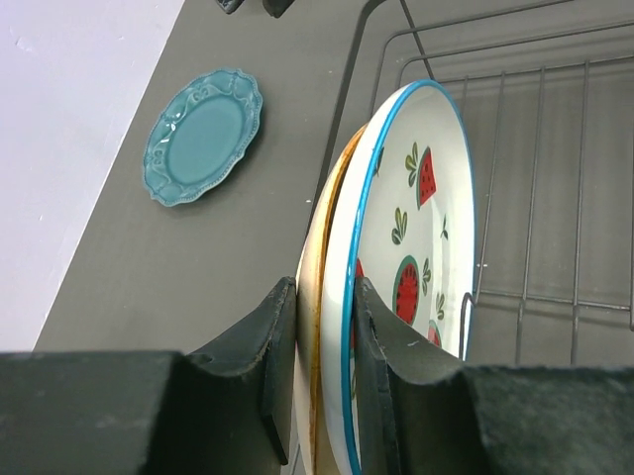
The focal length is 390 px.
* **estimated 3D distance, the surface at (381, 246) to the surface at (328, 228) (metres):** 0.06
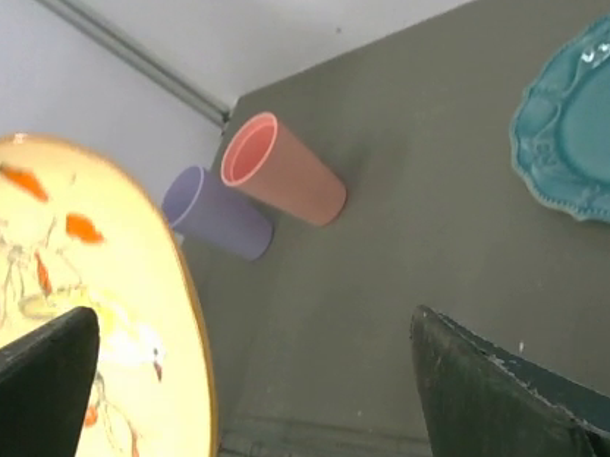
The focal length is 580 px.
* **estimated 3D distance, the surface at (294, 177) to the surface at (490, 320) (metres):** 0.25
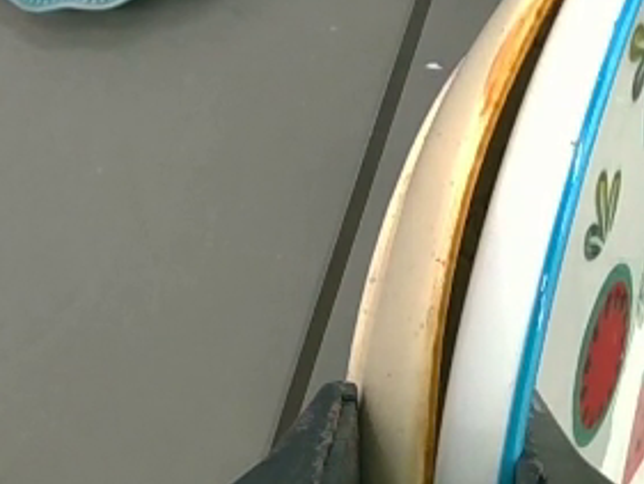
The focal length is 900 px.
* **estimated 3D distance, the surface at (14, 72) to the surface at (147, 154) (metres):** 0.10
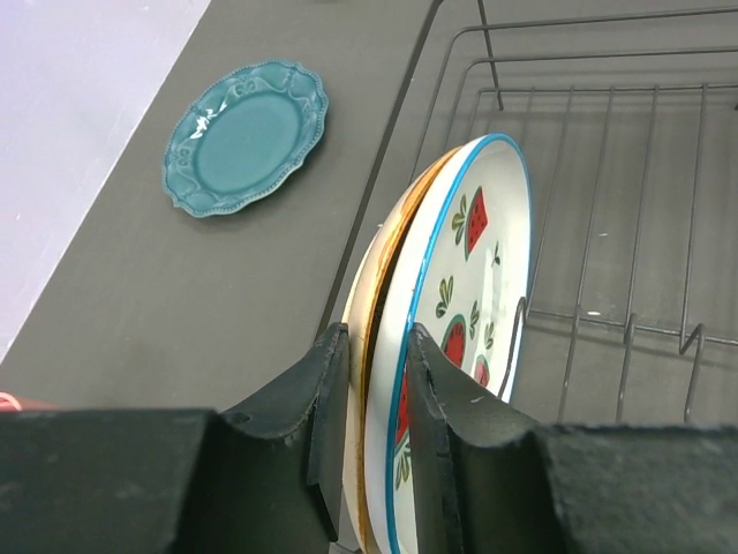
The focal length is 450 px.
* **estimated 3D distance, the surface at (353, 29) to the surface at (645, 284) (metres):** 0.42
